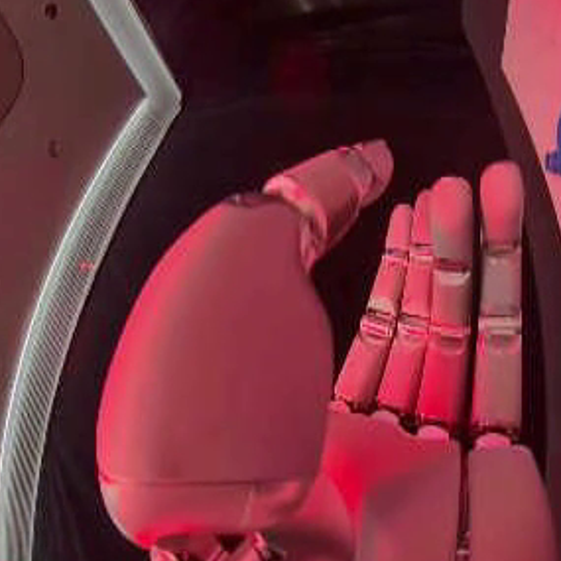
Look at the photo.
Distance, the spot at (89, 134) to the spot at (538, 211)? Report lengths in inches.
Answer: Roughly 72.1 inches in a straight line.
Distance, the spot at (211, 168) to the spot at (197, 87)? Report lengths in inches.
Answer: Roughly 31.5 inches in a straight line.
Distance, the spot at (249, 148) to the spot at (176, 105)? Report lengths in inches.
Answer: Roughly 36.3 inches in a straight line.
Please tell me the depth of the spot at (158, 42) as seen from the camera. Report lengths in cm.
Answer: Roughly 142.7 centimeters from the viewpoint.
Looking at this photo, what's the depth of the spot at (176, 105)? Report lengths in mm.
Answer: It's about 1575 millimeters away.
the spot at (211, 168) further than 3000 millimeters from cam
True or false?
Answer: False.
